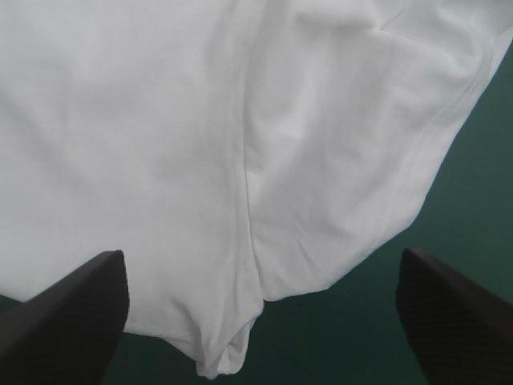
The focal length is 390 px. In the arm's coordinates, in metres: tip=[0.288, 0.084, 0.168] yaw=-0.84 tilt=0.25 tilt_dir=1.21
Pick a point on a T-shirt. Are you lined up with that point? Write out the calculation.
T-shirt: at (244, 144)
Going straight down, the gripper lands at: (277, 210)
Offset right in the image ~ -0.018 m
Offset up in the image ~ 0.035 m
Image right, in the arm's axes = (cos(yaw), sin(yaw)) = (cos(-0.84), sin(-0.84)) = (0.667, -0.745)
Image up, in the arm's axes = (-sin(yaw), cos(yaw)) = (0.745, 0.667)
Move = offset right * image right + offset up * image up = -0.018 * (0.667, -0.745) + 0.035 * (0.745, 0.667) = (0.014, 0.037) m
Target = tip + move = (0.288, 0.084) + (0.014, 0.037) = (0.302, 0.121) m
Length of the move = sqrt(0.014**2 + 0.037**2) = 0.040 m
Lined up (within 0.02 m)? 0.040 >= 0.02, so no
